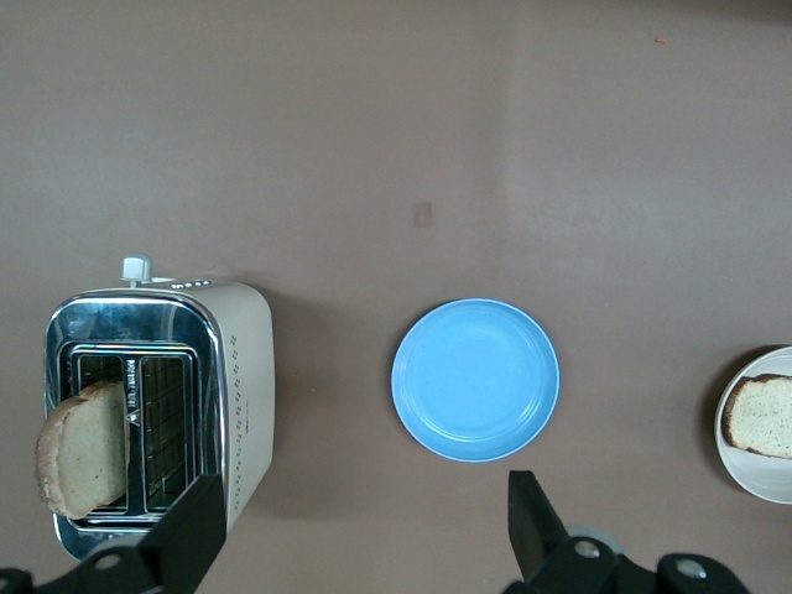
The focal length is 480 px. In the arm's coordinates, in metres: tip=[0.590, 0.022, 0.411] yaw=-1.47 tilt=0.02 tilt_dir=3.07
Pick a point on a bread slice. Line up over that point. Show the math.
Bread slice: pixel (83, 439)
Going straight down, the gripper lands at: (393, 315)
Offset right in the image: about -0.248 m
Offset up in the image: about -0.068 m
Image right, in the arm's axes = (cos(yaw), sin(yaw)) = (cos(-1.47), sin(-1.47)) = (0.101, -0.995)
Image up, in the arm's axes = (-sin(yaw), cos(yaw)) = (0.995, 0.101)
Move = offset right * image right + offset up * image up = -0.248 * (0.101, -0.995) + (-0.068) * (0.995, 0.101) = (-0.093, 0.240) m
Goal = tip + move = (0.590, 0.022) + (-0.093, 0.240) = (0.497, 0.262) m
Distance to move = sqrt((-0.093)^2 + 0.240^2) = 0.257 m
Already lined up (within 0.02 m)? 0.257 >= 0.02, so no
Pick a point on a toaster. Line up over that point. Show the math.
Toaster: pixel (186, 343)
Going straight down, the gripper lands at: (393, 315)
Offset right in the image: about -0.168 m
Offset up in the image: about 0.006 m, ignoring height (the point only appears below the landing spot because of the viewpoint)
Image right, in the arm's axes = (cos(yaw), sin(yaw)) = (cos(-1.47), sin(-1.47)) = (0.101, -0.995)
Image up, in the arm's axes = (-sin(yaw), cos(yaw)) = (0.995, 0.101)
Move = offset right * image right + offset up * image up = -0.168 * (0.101, -0.995) + 0.006 * (0.995, 0.101) = (-0.011, 0.168) m
Goal = tip + move = (0.590, 0.022) + (-0.011, 0.168) = (0.579, 0.190) m
Distance to move = sqrt((-0.011)^2 + 0.168^2) = 0.168 m
Already lined up (within 0.02 m)? 0.168 >= 0.02, so no
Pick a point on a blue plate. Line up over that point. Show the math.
Blue plate: pixel (474, 383)
Going straight down, the gripper lands at: (393, 315)
Offset right in the image: about 0.097 m
Offset up in the image: about -0.084 m
Image right, in the arm's axes = (cos(yaw), sin(yaw)) = (cos(-1.47), sin(-1.47)) = (0.101, -0.995)
Image up, in the arm's axes = (-sin(yaw), cos(yaw)) = (0.995, 0.101)
Move = offset right * image right + offset up * image up = 0.097 * (0.101, -0.995) + (-0.084) * (0.995, 0.101) = (-0.074, -0.105) m
Goal = tip + move = (0.590, 0.022) + (-0.074, -0.105) = (0.516, -0.083) m
Distance to move = sqrt((-0.074)^2 + (-0.105)^2) = 0.128 m
Already lined up (within 0.02 m)? 0.128 >= 0.02, so no
